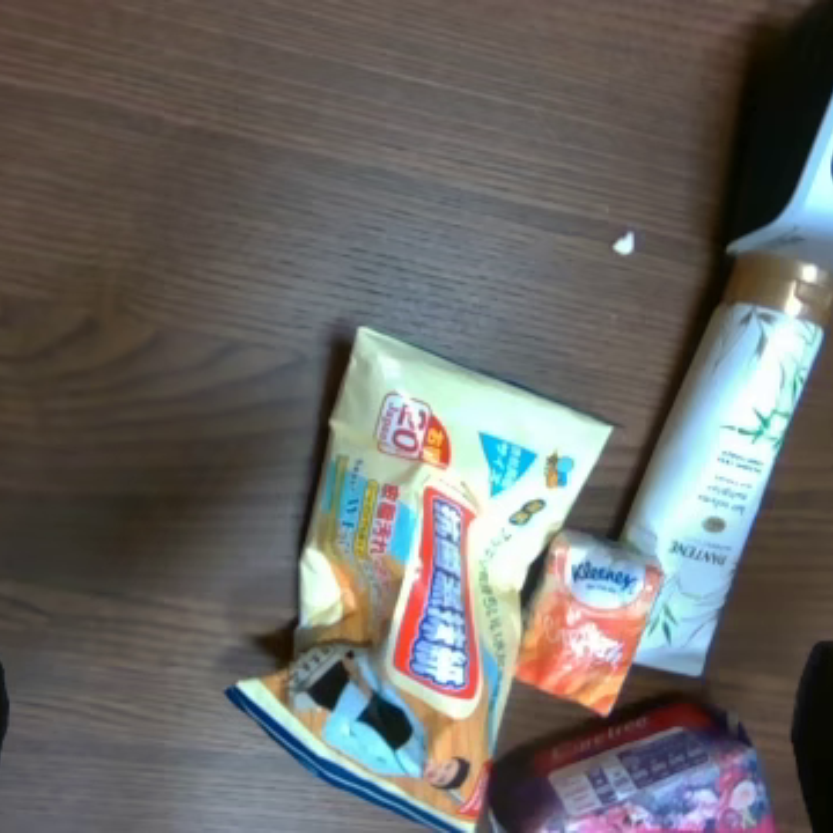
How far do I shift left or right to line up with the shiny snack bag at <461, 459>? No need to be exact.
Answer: Right by 3 centimetres
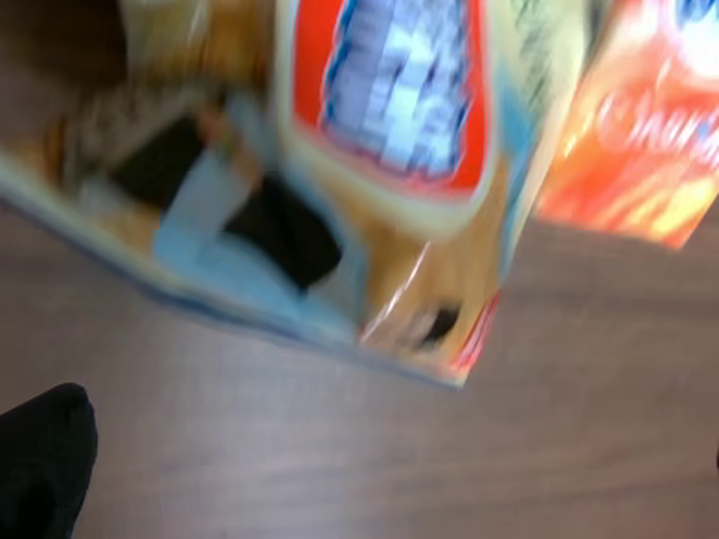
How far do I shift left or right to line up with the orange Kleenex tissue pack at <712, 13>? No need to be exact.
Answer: Right by 7 centimetres
